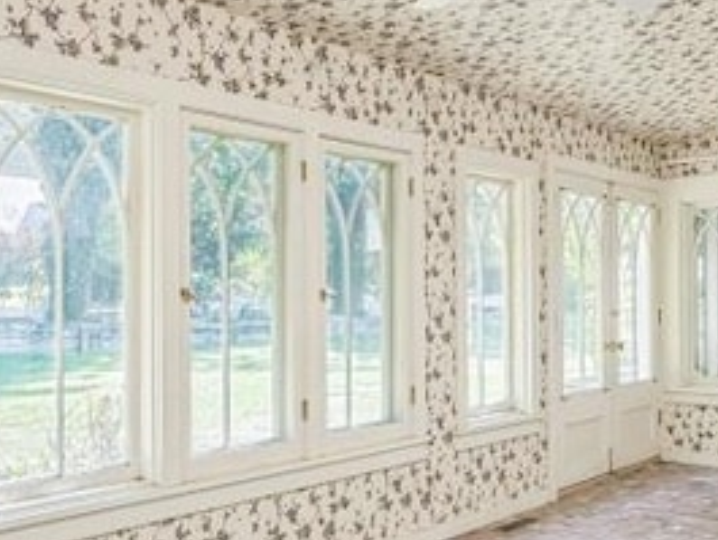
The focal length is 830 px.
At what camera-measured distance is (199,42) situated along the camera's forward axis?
3573mm

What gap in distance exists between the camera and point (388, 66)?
4.37 meters

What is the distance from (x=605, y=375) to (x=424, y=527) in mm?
2060

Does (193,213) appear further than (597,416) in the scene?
No

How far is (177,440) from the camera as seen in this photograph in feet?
11.3

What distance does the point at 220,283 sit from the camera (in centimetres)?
372

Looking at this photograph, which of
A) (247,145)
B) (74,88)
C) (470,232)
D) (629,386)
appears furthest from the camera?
(629,386)

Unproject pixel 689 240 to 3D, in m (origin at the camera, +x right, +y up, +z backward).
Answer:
(2.64, 0.24, -6.35)

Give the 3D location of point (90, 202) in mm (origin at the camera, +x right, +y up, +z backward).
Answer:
(-1021, 265, -3374)

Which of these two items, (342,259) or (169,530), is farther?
(342,259)

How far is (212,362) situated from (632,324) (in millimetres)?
3680

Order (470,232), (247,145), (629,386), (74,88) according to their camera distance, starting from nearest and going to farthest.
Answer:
(74,88), (247,145), (470,232), (629,386)

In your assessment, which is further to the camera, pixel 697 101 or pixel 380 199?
pixel 697 101

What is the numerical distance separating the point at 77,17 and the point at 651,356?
15.8 feet

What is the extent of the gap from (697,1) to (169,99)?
8.35 ft

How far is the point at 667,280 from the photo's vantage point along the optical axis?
6.35 m

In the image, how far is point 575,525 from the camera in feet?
15.6

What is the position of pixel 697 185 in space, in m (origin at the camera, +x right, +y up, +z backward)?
(2.66, 0.66, -6.23)

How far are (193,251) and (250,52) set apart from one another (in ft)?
3.01

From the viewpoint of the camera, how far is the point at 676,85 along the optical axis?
509cm

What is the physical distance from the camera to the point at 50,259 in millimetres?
3263

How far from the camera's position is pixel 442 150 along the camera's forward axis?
4673mm

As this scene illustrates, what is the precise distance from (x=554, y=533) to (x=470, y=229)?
181 cm
